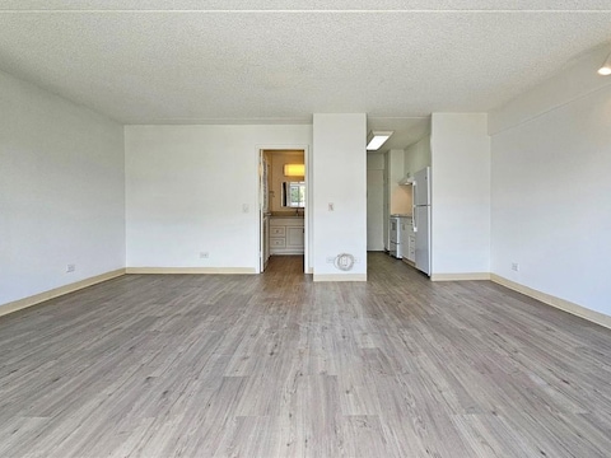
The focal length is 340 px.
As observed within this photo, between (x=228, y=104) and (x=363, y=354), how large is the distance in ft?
12.4

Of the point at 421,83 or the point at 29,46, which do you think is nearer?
the point at 29,46

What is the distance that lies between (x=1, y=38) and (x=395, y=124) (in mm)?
4804

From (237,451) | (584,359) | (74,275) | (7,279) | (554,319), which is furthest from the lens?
(74,275)

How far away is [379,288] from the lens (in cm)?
466

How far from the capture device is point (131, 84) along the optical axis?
4033 mm

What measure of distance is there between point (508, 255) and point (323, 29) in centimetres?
382

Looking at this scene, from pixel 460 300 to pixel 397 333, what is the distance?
4.79 feet

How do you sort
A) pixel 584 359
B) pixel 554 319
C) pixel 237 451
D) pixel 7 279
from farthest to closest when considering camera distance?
pixel 7 279 → pixel 554 319 → pixel 584 359 → pixel 237 451

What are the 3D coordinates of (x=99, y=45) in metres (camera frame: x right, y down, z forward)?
(-1.78, -1.61, 3.06)

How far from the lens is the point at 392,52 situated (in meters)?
3.04

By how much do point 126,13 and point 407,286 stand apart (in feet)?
13.9

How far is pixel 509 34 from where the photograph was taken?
2.69m

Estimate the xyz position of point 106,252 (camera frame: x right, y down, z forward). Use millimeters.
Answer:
(-3089, 371, 5466)

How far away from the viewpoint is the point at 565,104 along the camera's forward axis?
3423mm

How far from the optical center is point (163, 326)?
317cm

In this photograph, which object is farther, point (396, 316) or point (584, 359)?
point (396, 316)

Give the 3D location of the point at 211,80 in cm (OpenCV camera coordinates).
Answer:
(-103, -165, 383)

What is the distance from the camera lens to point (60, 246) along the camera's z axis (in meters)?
4.50

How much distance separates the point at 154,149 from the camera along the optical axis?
19.5 feet

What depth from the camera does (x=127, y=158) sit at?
5.96 metres

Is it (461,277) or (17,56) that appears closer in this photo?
(17,56)

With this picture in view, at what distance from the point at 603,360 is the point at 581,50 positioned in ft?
8.81
